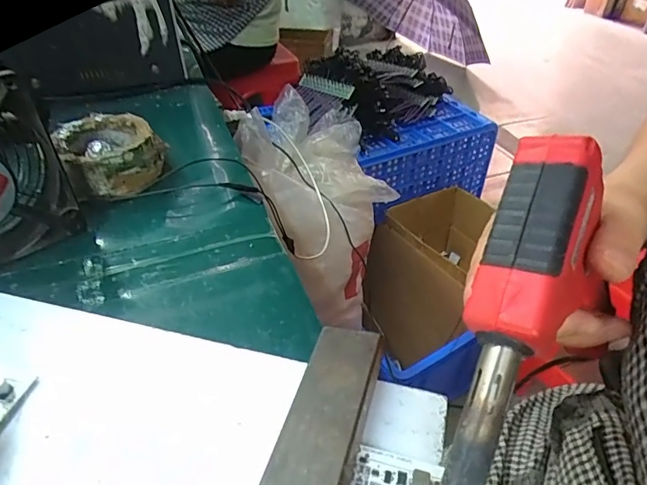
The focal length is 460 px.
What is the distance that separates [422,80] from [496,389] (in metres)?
1.18

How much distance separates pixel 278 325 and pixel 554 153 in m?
0.19

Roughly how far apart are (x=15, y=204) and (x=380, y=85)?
0.95m

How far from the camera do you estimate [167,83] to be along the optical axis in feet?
1.81

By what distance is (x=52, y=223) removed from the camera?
1.116 ft

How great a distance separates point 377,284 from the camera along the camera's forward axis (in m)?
1.13

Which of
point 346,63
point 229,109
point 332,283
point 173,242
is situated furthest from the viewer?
point 346,63

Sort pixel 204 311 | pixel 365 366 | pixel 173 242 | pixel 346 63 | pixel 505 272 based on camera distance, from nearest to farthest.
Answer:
pixel 505 272 < pixel 365 366 < pixel 204 311 < pixel 173 242 < pixel 346 63

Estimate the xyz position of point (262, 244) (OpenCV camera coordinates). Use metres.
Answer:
(-0.044, 0.001, 0.346)

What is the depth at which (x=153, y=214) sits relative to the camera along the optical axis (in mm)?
371

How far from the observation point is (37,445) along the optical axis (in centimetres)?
20.1

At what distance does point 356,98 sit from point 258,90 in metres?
0.41

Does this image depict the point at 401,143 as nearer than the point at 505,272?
No

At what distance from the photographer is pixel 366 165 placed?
1056mm

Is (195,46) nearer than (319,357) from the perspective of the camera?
No

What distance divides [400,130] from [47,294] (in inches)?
38.18

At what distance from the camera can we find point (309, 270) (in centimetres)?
70.4

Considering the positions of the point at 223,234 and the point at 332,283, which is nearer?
the point at 223,234

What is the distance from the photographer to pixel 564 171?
0.16 metres

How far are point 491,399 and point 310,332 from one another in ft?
0.49

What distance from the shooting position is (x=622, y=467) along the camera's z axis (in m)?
0.26

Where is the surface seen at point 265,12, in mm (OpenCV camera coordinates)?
(-150, -606, 1233)

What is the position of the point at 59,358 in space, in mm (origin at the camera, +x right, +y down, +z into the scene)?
(-126, 56, 232)
